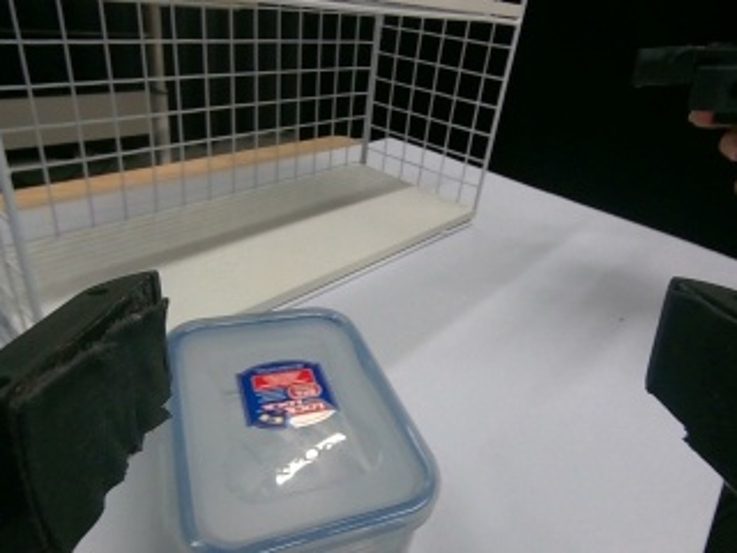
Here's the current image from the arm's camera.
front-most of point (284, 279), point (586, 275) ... point (284, 279)
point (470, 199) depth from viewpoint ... 0.557 meters
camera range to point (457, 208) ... 0.505 meters
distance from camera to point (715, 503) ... 0.249 meters
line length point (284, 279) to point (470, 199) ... 0.285 meters
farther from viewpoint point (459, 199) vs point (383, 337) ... point (459, 199)
